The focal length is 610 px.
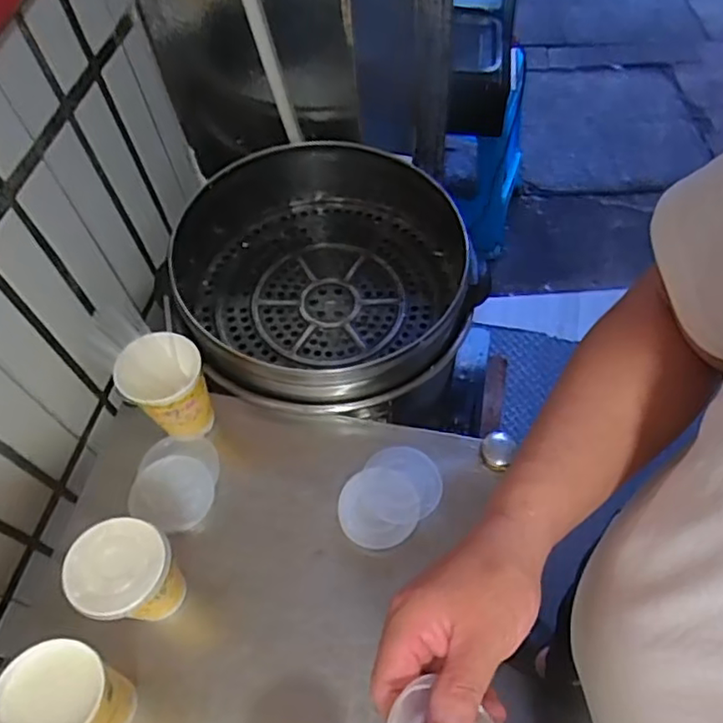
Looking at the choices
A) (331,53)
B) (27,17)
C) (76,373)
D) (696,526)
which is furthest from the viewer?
(331,53)

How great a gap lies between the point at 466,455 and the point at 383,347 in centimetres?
18.9

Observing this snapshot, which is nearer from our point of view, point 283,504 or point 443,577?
point 443,577

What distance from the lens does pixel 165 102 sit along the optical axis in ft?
2.550

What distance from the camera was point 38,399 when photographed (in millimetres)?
639

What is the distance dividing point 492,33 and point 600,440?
1.271 m

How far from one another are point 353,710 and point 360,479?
0.211 metres

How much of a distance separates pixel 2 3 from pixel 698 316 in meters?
0.582

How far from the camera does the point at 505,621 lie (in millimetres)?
301

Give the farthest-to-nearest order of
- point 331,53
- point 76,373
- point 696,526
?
point 331,53 → point 76,373 → point 696,526

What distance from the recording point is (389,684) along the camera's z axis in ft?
0.932

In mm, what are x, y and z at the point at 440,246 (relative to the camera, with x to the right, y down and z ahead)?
(108, -151, 835)

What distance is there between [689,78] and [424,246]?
173.2cm

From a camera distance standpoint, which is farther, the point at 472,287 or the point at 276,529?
the point at 472,287

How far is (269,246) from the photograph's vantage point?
0.871 m

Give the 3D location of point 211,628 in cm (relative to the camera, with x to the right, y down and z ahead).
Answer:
(-14.2, 25.4, 57.8)

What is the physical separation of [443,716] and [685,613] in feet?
0.434

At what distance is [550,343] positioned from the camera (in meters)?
1.613

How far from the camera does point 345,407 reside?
0.681m

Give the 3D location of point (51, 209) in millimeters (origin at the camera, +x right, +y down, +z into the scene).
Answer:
(-287, -139, 627)

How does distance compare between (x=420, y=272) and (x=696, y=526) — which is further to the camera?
(x=420, y=272)

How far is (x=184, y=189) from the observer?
841 mm

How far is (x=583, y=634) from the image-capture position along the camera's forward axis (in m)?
0.392
